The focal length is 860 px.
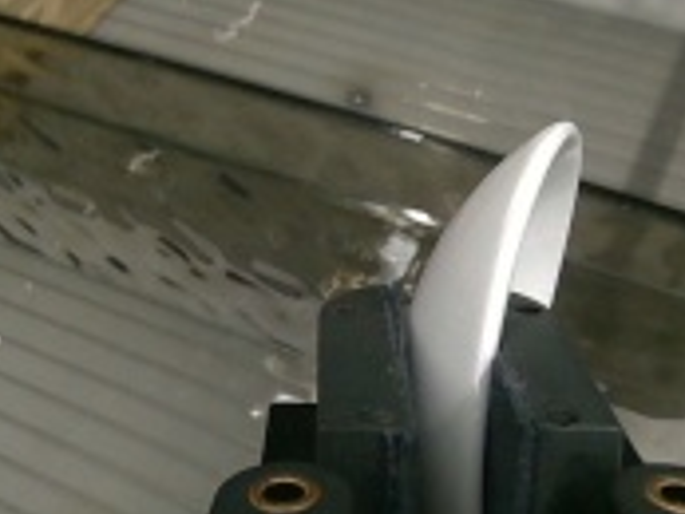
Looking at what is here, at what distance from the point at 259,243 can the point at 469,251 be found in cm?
10.4

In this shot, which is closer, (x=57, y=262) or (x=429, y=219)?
(x=429, y=219)

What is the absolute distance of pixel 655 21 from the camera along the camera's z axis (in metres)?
0.307

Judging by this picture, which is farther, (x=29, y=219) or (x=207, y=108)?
(x=29, y=219)

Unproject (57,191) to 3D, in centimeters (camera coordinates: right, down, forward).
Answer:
(-7.5, -1.7, 23.0)

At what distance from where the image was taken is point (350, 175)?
0.637 feet

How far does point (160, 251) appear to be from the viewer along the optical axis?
23.0cm

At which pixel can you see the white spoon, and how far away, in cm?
[461, 345], 9.4 cm

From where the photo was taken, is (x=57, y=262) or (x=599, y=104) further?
(x=599, y=104)

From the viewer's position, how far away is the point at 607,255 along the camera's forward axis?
0.172 m

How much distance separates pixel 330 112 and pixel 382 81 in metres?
0.118

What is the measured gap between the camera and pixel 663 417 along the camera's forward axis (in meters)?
0.180

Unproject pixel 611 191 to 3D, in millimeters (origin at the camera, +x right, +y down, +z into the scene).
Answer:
(52, -12, 166)

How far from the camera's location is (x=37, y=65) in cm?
21.9

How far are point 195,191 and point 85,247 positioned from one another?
0.065m

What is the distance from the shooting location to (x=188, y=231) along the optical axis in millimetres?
214

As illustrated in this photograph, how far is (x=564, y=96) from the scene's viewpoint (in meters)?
0.290

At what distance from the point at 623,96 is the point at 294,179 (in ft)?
0.514
